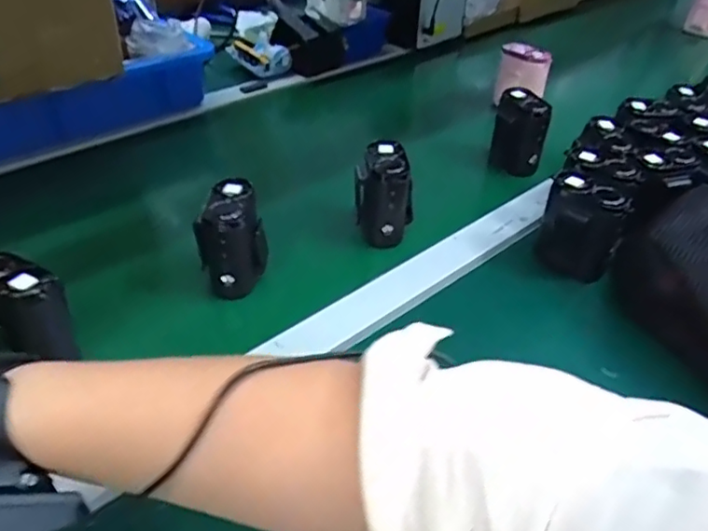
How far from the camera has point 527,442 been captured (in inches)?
9.87

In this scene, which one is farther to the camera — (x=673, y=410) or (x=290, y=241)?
(x=290, y=241)

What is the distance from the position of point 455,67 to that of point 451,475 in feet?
3.177

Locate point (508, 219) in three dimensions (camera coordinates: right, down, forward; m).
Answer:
(0.162, -0.048, 0.632)

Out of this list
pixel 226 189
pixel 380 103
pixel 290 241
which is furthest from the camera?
pixel 290 241

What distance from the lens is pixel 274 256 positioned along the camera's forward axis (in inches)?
47.38

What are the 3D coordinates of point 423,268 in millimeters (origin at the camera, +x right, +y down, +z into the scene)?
(67, 3, 580)

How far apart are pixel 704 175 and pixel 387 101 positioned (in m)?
0.585

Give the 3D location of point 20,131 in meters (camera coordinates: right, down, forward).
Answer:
(-0.370, -0.149, 0.672)

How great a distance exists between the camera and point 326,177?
3.755 feet

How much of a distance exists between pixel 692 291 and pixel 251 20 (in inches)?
36.66

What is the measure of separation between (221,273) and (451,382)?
27.9 cm

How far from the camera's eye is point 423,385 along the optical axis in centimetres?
27.3

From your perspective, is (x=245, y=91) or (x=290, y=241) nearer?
(x=245, y=91)

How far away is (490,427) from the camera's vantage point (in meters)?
0.259

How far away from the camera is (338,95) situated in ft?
3.345

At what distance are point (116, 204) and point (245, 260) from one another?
1.196 feet

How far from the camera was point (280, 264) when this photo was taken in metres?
1.209

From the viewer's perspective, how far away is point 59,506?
27.9 centimetres

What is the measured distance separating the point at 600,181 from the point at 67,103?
565 millimetres

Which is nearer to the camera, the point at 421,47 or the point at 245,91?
the point at 245,91

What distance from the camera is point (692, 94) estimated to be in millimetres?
700

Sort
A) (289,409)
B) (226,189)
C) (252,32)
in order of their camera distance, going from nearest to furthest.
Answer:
1. (289,409)
2. (226,189)
3. (252,32)
